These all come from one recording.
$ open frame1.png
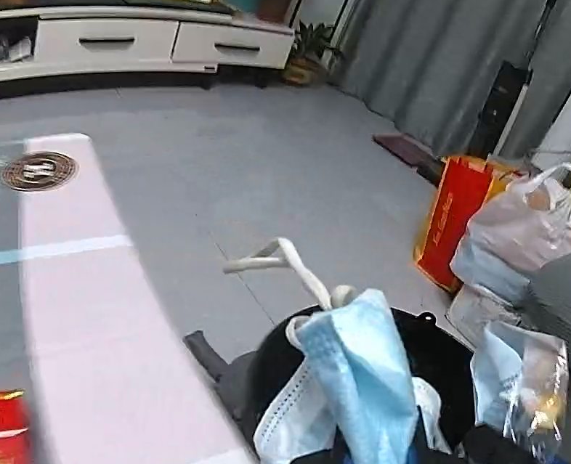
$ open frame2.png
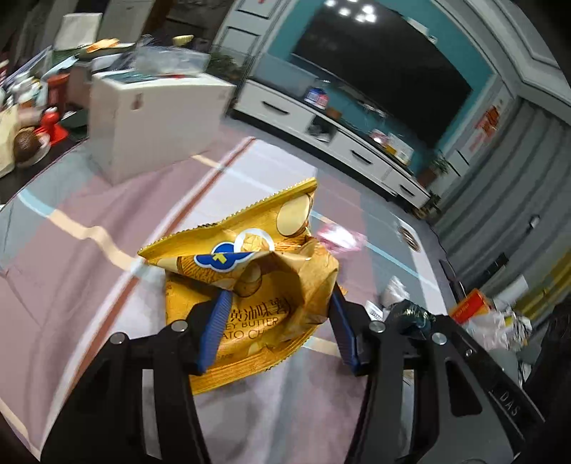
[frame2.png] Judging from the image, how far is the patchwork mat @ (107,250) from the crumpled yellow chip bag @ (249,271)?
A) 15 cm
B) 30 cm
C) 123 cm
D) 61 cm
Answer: A
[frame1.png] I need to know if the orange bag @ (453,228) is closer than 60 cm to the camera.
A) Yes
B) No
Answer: B
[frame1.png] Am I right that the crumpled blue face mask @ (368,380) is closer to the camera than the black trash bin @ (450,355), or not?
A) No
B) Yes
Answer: B
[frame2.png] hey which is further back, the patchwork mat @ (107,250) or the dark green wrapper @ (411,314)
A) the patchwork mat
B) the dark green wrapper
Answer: A
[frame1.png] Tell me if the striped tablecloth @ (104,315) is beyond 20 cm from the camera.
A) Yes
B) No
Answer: A
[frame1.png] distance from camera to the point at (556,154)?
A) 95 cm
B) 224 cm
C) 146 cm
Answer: C
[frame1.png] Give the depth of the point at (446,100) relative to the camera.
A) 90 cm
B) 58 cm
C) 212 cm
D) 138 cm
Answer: C
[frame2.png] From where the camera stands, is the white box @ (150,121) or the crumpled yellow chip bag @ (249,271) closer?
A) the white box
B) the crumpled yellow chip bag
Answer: B
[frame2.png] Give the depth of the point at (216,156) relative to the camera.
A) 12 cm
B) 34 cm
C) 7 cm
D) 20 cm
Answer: B
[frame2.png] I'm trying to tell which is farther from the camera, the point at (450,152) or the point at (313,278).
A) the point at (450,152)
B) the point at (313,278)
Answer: A
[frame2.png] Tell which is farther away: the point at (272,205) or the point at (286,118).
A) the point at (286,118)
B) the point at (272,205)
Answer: A
